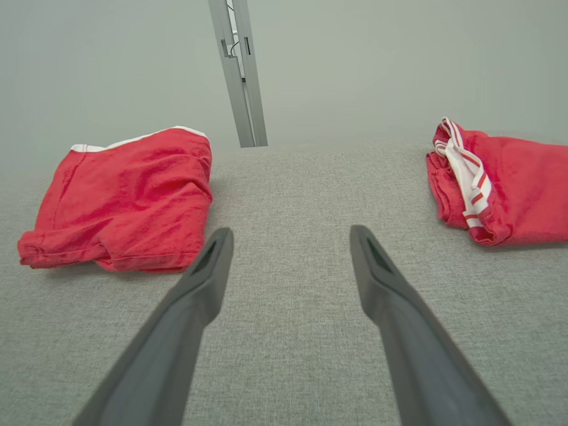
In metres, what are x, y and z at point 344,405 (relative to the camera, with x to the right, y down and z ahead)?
(0.034, 0.107, 0.162)

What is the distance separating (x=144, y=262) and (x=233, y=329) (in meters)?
0.09

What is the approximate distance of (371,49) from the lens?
2.074 ft

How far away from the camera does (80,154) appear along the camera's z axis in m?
0.31

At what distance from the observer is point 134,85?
2.368 feet

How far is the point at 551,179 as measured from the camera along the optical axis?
0.26 meters

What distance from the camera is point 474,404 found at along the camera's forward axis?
0.06 meters

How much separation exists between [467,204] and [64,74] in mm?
926

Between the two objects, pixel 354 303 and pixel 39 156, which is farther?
pixel 39 156

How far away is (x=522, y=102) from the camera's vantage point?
26.00 inches

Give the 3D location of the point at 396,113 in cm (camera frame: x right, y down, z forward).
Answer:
(27.0, -23.9, 70.4)

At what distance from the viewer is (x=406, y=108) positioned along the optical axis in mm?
695

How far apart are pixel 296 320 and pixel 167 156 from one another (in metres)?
0.20

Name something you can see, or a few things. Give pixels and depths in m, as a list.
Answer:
- garment [132, 189]: 0.276 m

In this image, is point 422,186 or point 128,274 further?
point 422,186

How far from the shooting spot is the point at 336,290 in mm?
215

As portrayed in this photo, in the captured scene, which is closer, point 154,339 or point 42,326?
point 154,339

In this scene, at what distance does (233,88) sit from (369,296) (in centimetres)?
71.8
